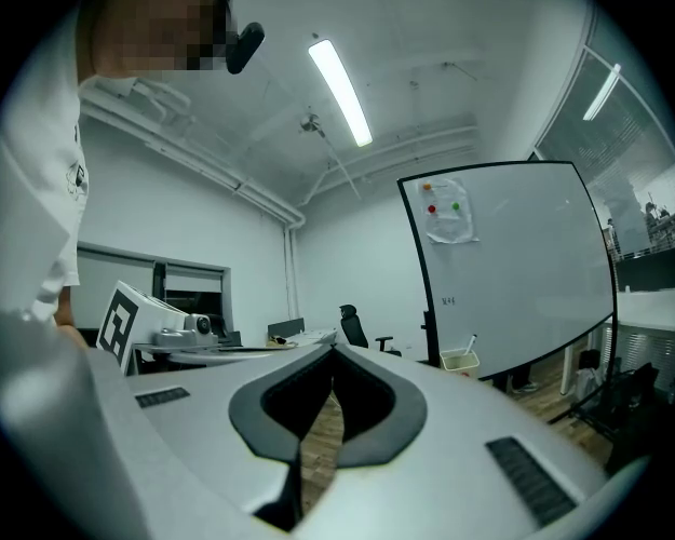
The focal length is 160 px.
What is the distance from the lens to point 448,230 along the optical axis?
0.564 m

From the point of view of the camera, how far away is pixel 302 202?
2.831 metres

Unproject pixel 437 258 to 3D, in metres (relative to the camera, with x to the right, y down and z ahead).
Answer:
(0.387, -0.042, 0.571)

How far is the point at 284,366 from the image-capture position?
73mm

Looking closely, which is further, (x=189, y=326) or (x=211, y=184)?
(x=211, y=184)

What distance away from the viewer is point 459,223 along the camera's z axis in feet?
1.808

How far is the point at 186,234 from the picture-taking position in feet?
4.699

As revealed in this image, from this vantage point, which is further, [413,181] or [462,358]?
[413,181]

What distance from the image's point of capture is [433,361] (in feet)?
1.736

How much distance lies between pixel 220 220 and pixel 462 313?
8.407 ft

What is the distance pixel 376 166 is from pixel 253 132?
2.065m

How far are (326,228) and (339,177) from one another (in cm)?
102.9

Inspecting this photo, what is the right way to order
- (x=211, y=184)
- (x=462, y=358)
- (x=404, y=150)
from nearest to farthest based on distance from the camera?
(x=462, y=358) → (x=211, y=184) → (x=404, y=150)

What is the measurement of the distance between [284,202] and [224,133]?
139.8 centimetres

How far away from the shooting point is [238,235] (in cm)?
208.4

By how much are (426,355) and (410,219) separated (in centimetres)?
232.8

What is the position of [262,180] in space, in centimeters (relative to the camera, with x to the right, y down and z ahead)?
(-131.7, -156.7, 250.3)

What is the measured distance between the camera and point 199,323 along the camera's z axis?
130mm

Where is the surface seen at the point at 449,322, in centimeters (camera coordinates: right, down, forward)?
(41.9, 19.9, 52.9)

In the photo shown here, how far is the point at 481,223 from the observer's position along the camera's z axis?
51.9cm

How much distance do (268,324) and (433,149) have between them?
3.932 m

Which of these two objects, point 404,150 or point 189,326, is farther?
point 404,150

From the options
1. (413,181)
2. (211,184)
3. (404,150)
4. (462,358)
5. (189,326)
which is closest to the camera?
(189,326)
